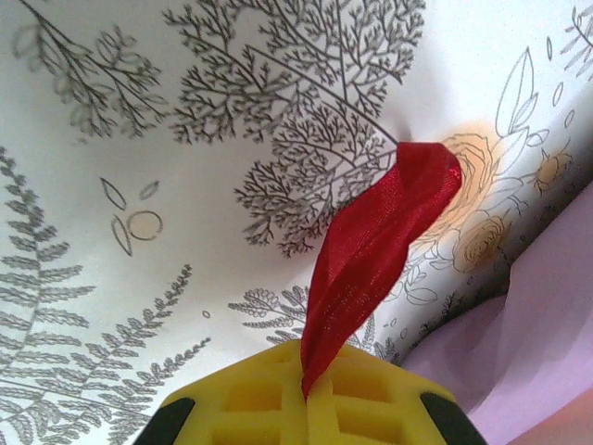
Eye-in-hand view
The point at (328, 355) appears at a camera distance of 7 centimeters.
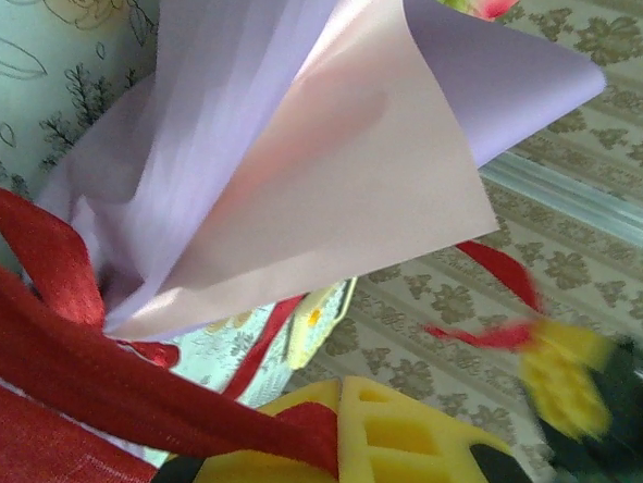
The point at (285, 349) appears at a camera distance of 51 centimeters.
